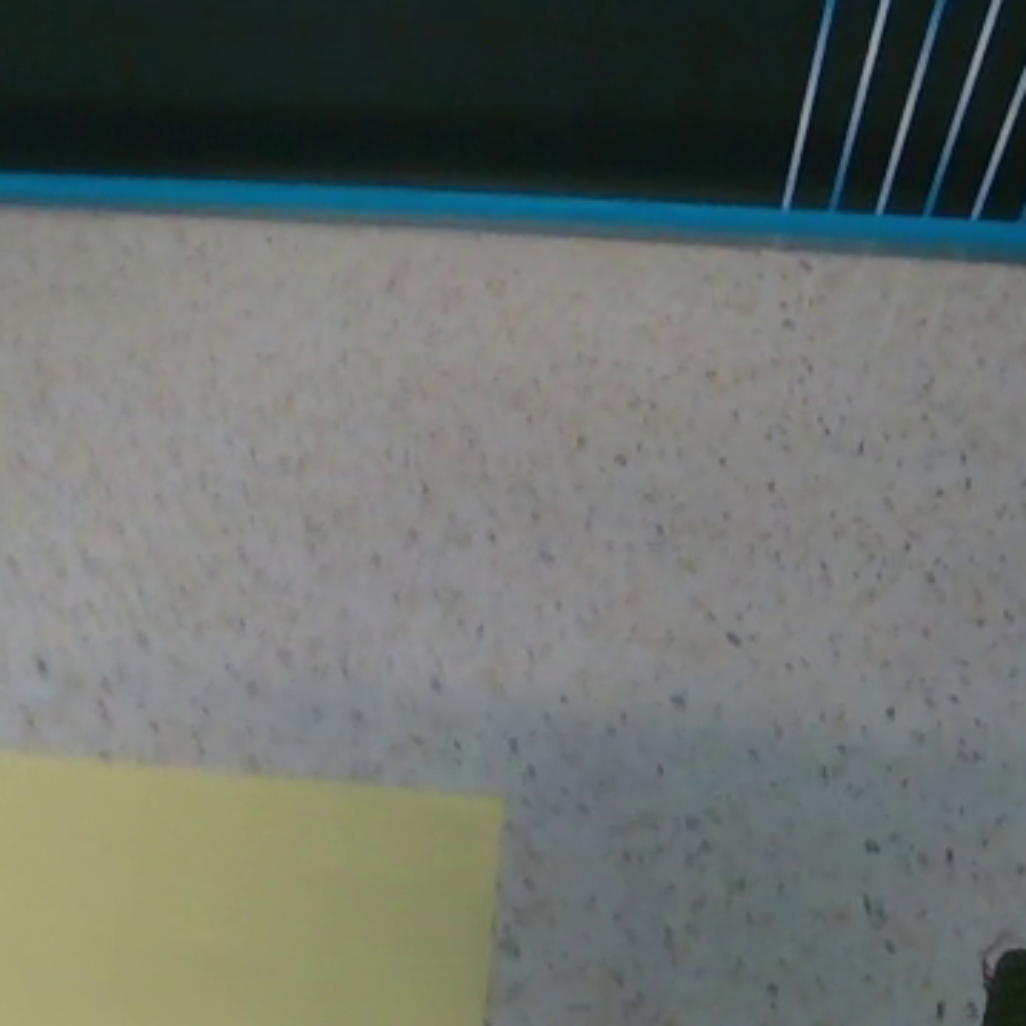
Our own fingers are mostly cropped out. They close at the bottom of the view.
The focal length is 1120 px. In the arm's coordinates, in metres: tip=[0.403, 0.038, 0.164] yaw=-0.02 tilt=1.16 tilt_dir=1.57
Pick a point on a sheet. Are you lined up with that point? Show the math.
Sheet: at (150, 993)
Spot straight below the gripper: below the image
Gap right in the image ≈ -0.073 m
Gap up in the image ≈ 0.062 m
Image right, in the arm's axes = (cos(yaw), sin(yaw)) = (cos(-0.02), sin(-0.02)) = (1.000, -0.020)
Image up, in the arm's axes = (-sin(yaw), cos(yaw)) = (0.020, 1.000)
Move = gap right × image right + gap up × image up = -0.073 × (1.000, -0.020) + 0.062 × (0.020, 1.000) = (-0.072, 0.063) m
Goal = tip + move = (0.403, 0.038) + (-0.072, 0.063) = (0.331, 0.101) m
Length of the move = √((-0.072)² + 0.063²) = 0.096 m
Lined up (within 0.02 m)? 0.096 ≥ 0.02, so no
